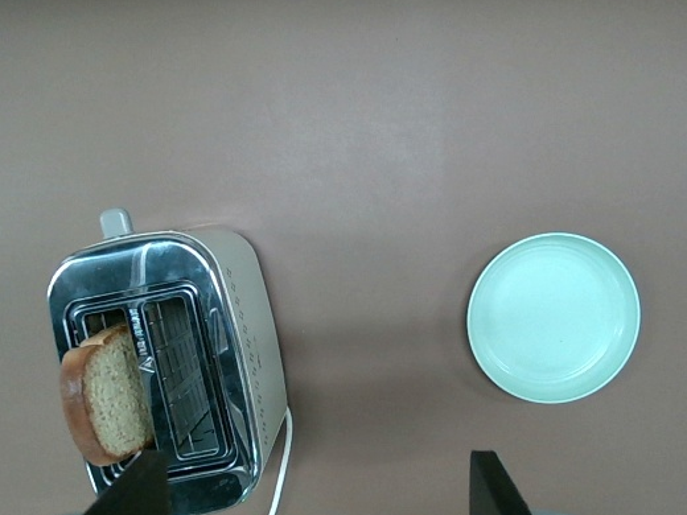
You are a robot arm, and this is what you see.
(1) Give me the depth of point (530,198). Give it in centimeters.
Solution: Its depth is about 59.1 centimeters.
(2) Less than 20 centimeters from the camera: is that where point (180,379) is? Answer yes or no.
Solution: no
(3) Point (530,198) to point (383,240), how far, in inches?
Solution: Estimated: 7.0 inches.
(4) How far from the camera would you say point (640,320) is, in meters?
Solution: Depth: 0.598 meters.
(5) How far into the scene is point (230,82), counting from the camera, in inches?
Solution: The depth is 23.3 inches.
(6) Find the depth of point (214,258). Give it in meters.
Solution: Estimated at 0.436 meters.
